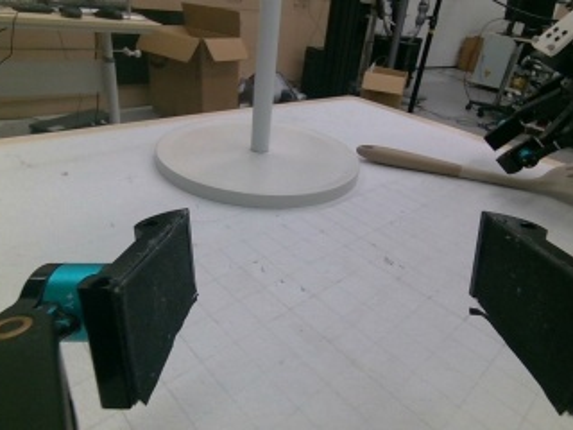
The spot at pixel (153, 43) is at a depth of 221.3 centimetres.
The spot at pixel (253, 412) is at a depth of 17.1 centimetres.
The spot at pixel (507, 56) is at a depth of 346.1 centimetres.
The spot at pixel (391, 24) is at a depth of 340.7 centimetres.
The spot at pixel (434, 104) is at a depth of 359.8 centimetres.
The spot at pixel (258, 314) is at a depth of 22.2 centimetres.
